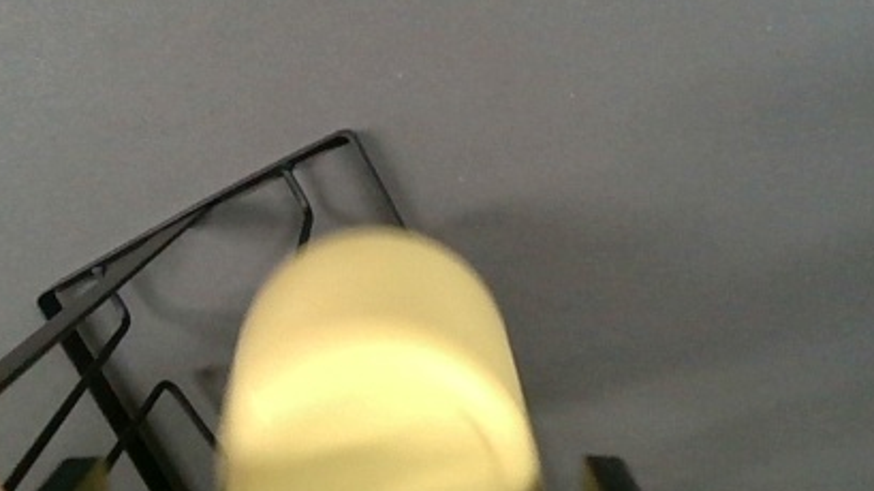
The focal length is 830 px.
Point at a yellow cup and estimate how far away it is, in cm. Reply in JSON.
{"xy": [379, 455], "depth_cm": 15.3}
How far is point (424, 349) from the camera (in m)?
0.156
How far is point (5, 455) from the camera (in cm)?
32.3
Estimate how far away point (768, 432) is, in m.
0.312
